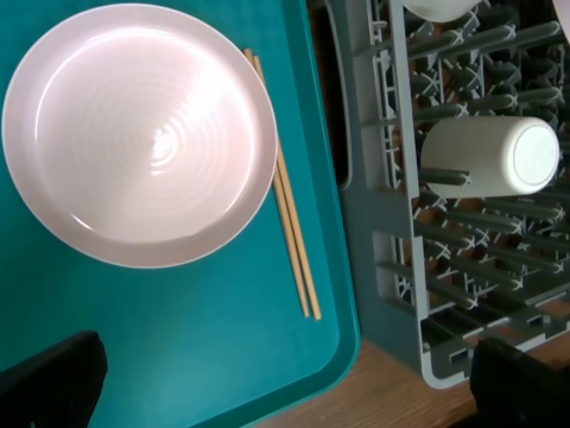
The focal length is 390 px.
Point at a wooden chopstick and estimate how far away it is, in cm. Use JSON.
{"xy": [284, 194], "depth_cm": 33.7}
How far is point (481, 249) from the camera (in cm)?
42.8
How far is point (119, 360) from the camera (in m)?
0.310
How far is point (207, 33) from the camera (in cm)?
28.2
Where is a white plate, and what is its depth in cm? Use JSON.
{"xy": [139, 125], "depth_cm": 28.7}
